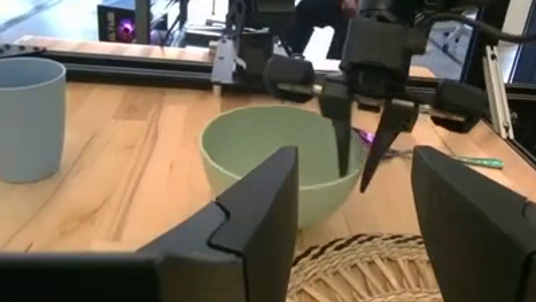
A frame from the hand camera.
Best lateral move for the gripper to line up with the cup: left.
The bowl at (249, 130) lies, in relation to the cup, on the right side of it in the image.
